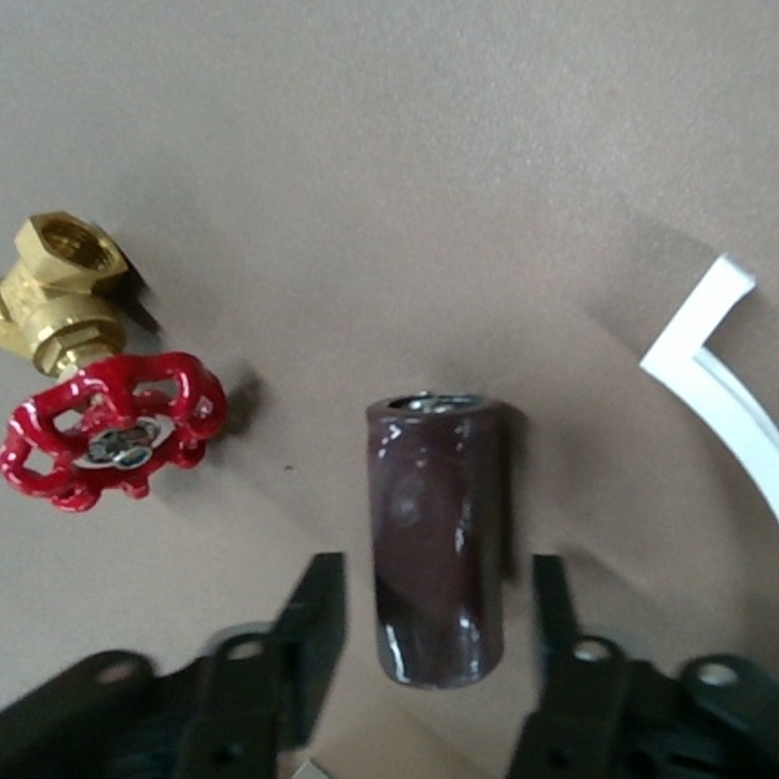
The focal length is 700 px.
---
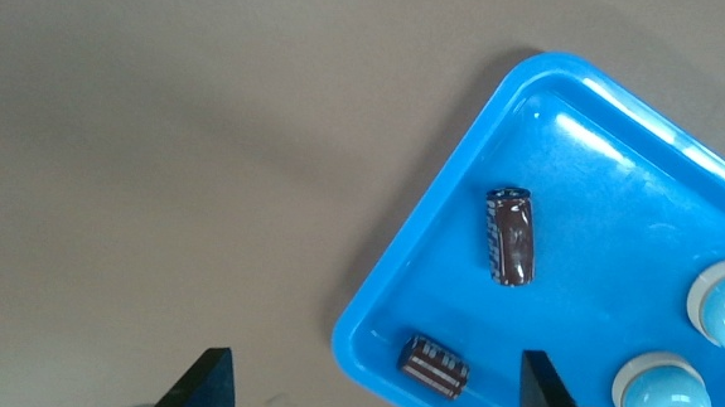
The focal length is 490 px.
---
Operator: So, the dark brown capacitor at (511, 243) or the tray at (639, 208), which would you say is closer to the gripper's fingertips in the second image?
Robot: The dark brown capacitor.
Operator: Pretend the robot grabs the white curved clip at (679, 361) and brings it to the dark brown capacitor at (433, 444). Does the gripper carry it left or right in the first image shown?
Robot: Left.
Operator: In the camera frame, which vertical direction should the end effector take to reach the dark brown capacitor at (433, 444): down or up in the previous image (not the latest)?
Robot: Up.
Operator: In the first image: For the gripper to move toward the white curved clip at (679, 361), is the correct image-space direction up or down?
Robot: Up.
